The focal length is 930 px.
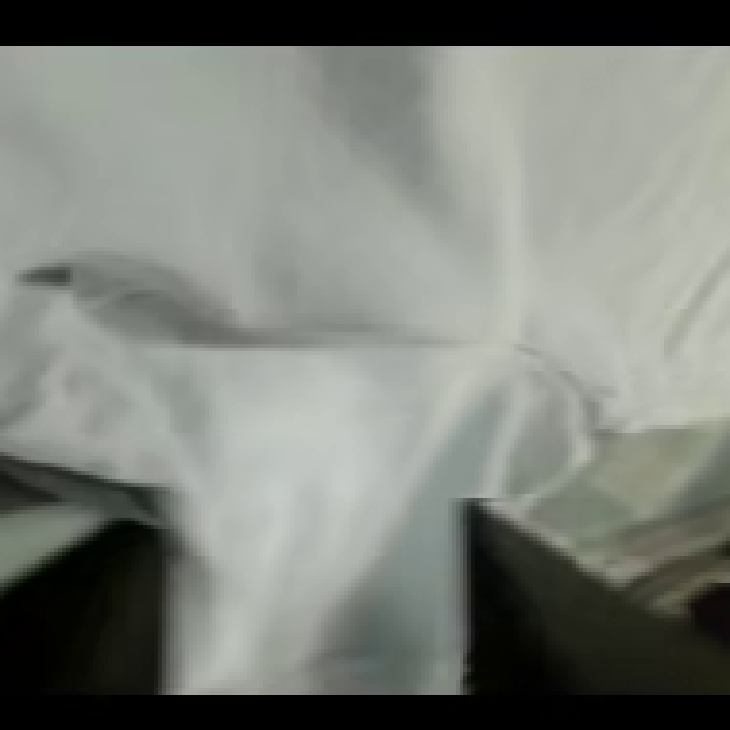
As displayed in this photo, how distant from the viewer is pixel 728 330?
32.3 cm

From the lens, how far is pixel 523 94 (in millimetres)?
170

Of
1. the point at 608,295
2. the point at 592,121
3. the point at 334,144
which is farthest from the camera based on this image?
the point at 608,295

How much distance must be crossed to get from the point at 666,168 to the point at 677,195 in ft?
0.049

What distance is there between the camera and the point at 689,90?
0.207m

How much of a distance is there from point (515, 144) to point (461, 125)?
18 mm

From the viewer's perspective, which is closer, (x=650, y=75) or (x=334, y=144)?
(x=334, y=144)

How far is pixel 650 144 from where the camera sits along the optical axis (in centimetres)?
21.1

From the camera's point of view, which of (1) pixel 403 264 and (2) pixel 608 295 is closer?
(1) pixel 403 264

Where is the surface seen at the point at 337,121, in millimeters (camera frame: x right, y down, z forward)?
(-4, -38, 145)

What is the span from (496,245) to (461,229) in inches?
0.58

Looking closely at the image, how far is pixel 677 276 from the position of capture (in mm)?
268

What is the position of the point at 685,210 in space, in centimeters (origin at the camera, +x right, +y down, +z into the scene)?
(8.2, -4.0, 24.3)

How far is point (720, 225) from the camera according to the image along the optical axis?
0.264 meters

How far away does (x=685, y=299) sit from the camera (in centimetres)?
28.3

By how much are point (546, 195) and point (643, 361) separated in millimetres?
113

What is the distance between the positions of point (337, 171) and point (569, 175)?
66 mm

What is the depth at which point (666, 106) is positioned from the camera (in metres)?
0.205

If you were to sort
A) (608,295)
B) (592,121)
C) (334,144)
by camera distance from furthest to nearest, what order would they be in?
(608,295) → (592,121) → (334,144)

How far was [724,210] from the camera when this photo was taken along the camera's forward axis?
0.258m

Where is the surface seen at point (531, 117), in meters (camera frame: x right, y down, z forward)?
(0.031, -0.046, 0.176)

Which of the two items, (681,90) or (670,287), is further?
(670,287)

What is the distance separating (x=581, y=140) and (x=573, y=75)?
0.019m
